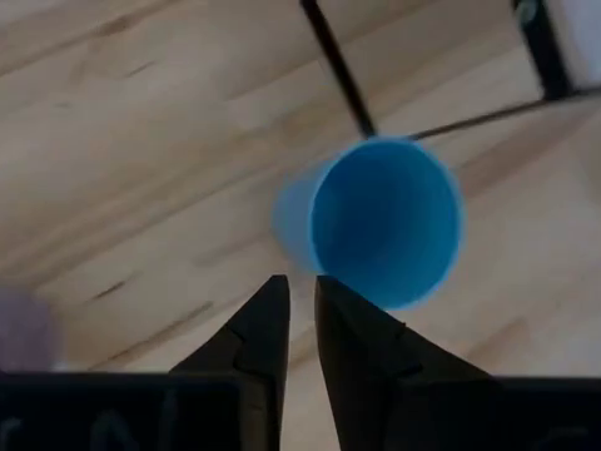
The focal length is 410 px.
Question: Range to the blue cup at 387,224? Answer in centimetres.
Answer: Roughly 23 cm from the viewpoint.

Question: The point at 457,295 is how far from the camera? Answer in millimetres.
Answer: The camera is 319 mm from the point at 457,295.

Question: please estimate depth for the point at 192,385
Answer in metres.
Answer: About 0.03 m.

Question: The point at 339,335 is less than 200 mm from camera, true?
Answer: Yep

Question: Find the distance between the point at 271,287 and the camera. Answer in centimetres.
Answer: Estimated at 10 cm.

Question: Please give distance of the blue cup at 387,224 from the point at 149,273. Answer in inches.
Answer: 6 in or so.

